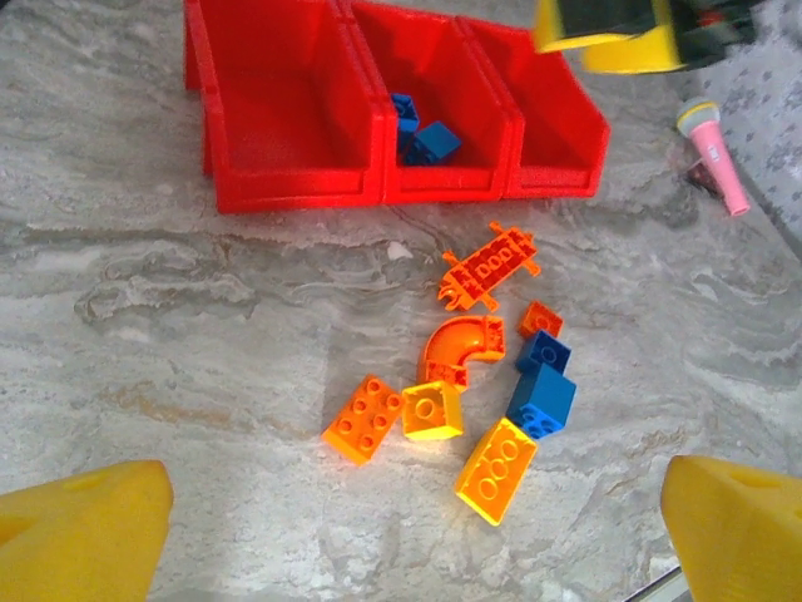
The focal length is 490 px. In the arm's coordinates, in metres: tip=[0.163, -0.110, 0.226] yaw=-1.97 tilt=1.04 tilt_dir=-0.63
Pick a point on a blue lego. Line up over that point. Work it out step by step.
Blue lego: pixel (539, 410)
Spot straight below the gripper: (268, 560)
Gap right in the image ≈ 0.167 m
Gap up in the image ≈ 0.096 m
Image right, in the arm's axes = (cos(yaw), sin(yaw)) = (cos(-1.97), sin(-1.97)) = (-0.389, -0.921)
Image up, in the arm's axes = (-sin(yaw), cos(yaw)) = (0.921, -0.389)
Move = gap right × image right + gap up × image up = 0.167 × (-0.389, -0.921) + 0.096 × (0.921, -0.389) = (0.023, -0.191) m
Goal = tip + move = (0.163, -0.110) + (0.023, -0.191) = (0.186, -0.301) m
Distance to move = √(0.023² + (-0.191)²) = 0.192 m
Lined up to begin with (within 0.02 m)? 0.192 ≥ 0.02, so no
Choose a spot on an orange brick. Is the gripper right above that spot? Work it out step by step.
Orange brick: pixel (357, 432)
Spot straight below the gripper: (268, 560)
Gap right in the image ≈ 0.041 m
Gap up in the image ≈ 0.070 m
Image right, in the arm's axes = (cos(yaw), sin(yaw)) = (cos(-1.97), sin(-1.97)) = (-0.389, -0.921)
Image up, in the arm's axes = (-sin(yaw), cos(yaw)) = (0.921, -0.389)
Move = gap right × image right + gap up × image up = 0.041 × (-0.389, -0.921) + 0.070 × (0.921, -0.389) = (0.049, -0.065) m
Goal = tip + move = (0.163, -0.110) + (0.049, -0.065) = (0.212, -0.175) m
Distance to move = √(0.049² + (-0.065)²) = 0.081 m
Lined up (within 0.02 m)? 0.081 ≥ 0.02, so no
